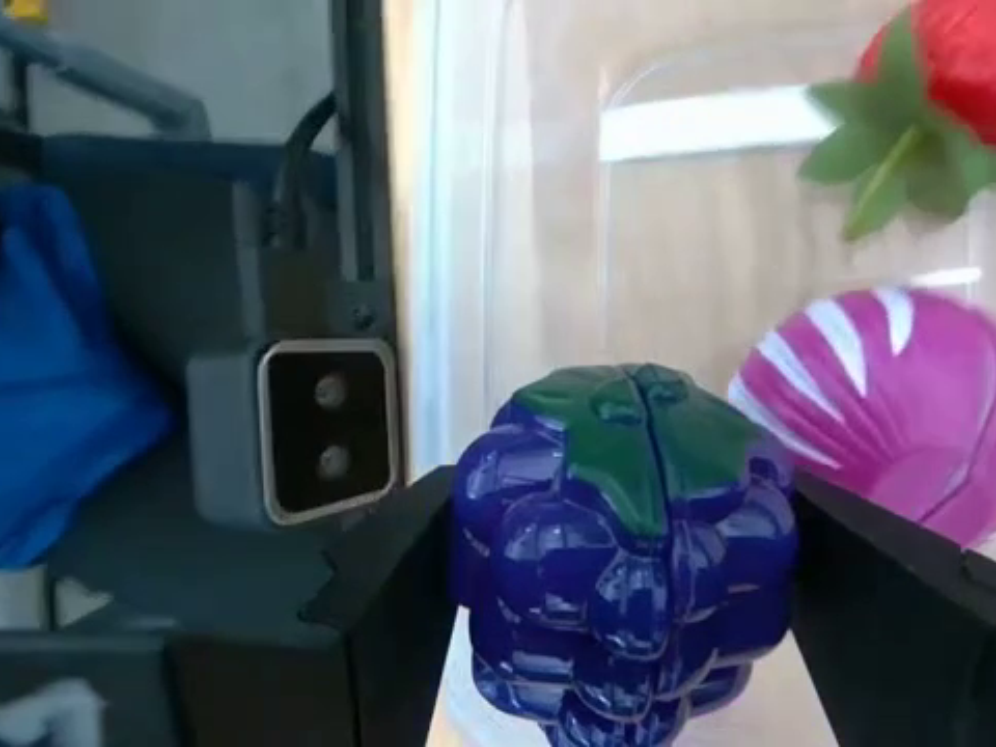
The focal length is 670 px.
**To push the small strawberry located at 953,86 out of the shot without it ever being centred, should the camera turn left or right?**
left

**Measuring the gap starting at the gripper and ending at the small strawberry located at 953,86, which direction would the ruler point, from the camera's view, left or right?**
right

